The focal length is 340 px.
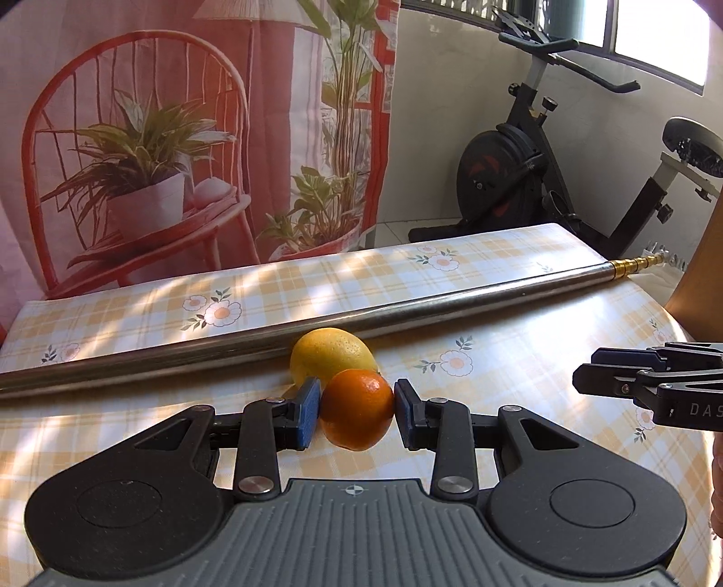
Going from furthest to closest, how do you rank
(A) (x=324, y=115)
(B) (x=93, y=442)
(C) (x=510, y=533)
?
(A) (x=324, y=115)
(B) (x=93, y=442)
(C) (x=510, y=533)

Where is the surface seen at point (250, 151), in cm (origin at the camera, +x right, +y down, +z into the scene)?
(-20.4, -29.9, 58.7)

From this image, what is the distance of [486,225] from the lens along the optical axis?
4.113 ft

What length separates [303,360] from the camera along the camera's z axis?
229 millimetres

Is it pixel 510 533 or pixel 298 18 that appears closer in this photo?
pixel 510 533

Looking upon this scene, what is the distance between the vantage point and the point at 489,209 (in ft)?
3.98

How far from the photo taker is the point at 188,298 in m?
0.34

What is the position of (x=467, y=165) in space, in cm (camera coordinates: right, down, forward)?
(47.4, -59.0, 128.9)

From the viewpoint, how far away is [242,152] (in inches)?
22.58

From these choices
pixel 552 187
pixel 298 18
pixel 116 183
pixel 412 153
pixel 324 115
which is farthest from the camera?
pixel 412 153

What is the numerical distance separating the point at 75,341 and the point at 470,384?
402mm

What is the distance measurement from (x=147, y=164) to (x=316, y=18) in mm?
452

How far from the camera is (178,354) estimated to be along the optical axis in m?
0.25

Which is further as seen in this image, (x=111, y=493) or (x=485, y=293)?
(x=485, y=293)

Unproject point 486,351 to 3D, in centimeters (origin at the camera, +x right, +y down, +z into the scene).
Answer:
(12.5, 4.4, 30.2)

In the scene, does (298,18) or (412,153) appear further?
(412,153)

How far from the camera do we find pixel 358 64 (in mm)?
672

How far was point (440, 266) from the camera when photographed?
0.41 meters

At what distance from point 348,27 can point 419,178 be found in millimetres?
880

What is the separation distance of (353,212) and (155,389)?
2.554ft

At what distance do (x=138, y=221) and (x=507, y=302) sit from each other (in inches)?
21.34

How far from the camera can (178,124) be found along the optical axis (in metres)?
0.43

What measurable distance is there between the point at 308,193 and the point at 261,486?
2.577 feet
